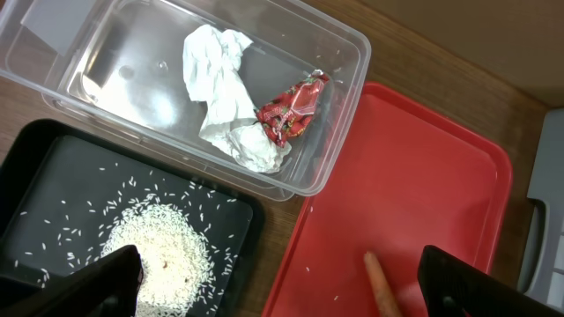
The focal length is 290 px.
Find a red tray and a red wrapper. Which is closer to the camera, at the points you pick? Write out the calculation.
Red tray: at (414, 194), depth ≈ 41.5 cm
Red wrapper: at (285, 115), depth ≈ 35.4 cm
Compare the depths: 35.4 < 41.5
Closer to the camera: red wrapper
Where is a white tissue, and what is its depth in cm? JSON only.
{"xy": [214, 48], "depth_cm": 33.4}
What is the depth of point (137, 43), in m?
0.353
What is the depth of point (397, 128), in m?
0.418
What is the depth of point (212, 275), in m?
0.345
